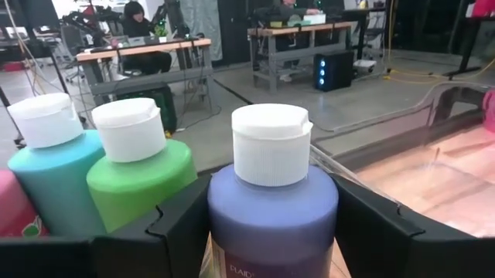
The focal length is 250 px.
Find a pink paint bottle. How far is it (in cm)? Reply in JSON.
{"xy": [21, 224], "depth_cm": 11.8}
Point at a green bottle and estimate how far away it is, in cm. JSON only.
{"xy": [145, 170], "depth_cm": 11.2}
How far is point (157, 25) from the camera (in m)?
2.69
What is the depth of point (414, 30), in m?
4.53
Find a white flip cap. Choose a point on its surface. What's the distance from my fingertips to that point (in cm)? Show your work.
Where the fingertips would meet: pixel (272, 185), depth ≈ 11.0 cm
White flip cap: pixel (272, 127), depth ≈ 7.5 cm
Forward = object depth − fingertip depth = 7.5 − 11.0 = -3.5 cm
Right of the fingertips ≈ -0.3 cm
Down from the fingertips ≈ -2.3 cm
Straight-line distance = √(forward² + right² + down²) = √((-3.5)² + (-0.3)² + (-2.3)²) = 4.2 cm
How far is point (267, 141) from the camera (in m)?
0.07
